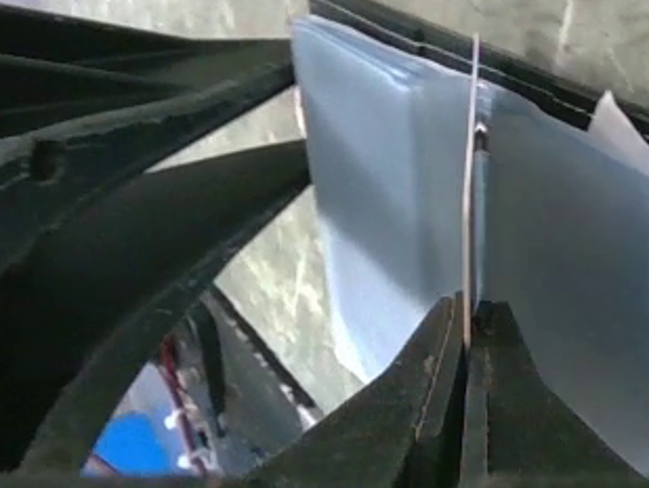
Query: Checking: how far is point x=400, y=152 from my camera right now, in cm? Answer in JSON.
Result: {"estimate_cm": 17.9}
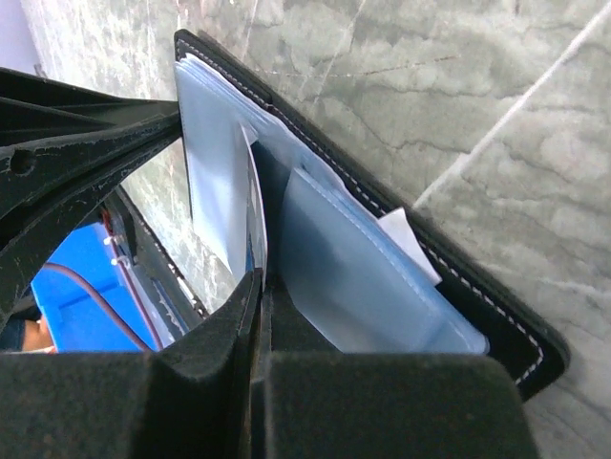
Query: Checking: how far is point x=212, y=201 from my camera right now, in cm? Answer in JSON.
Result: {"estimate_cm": 18.5}
